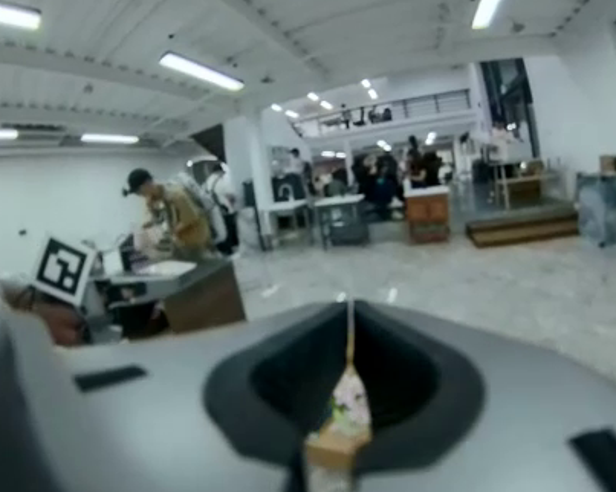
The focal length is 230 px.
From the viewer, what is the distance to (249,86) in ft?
10.750

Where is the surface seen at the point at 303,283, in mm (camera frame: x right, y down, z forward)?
(-56, 432, 2715)

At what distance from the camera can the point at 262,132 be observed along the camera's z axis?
3965 millimetres

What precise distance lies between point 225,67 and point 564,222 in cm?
523.3

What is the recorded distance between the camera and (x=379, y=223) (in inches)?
140.41

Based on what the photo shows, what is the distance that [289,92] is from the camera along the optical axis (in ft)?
11.072

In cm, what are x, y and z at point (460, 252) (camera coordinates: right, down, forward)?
(184.3, 16.0, 246.2)

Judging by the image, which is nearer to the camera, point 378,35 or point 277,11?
point 277,11

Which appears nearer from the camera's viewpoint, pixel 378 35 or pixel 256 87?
pixel 378 35

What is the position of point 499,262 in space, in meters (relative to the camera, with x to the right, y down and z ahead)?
(2.007, 0.277, 1.989)

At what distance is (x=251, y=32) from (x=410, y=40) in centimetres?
208.4

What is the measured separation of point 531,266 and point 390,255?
1.674 meters

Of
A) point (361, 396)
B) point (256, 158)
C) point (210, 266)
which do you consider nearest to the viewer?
point (361, 396)

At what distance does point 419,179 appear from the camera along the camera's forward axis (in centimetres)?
320.5

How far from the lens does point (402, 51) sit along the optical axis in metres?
2.350

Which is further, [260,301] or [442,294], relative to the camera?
[260,301]

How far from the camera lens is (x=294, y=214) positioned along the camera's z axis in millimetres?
3762

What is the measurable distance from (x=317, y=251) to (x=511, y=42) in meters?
4.479

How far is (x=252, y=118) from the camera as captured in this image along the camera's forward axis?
3.805 m

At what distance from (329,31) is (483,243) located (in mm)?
3252

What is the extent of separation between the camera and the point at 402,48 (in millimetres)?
2271

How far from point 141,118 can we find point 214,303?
4756 millimetres

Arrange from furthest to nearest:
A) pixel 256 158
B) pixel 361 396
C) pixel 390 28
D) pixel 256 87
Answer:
pixel 256 158
pixel 256 87
pixel 390 28
pixel 361 396
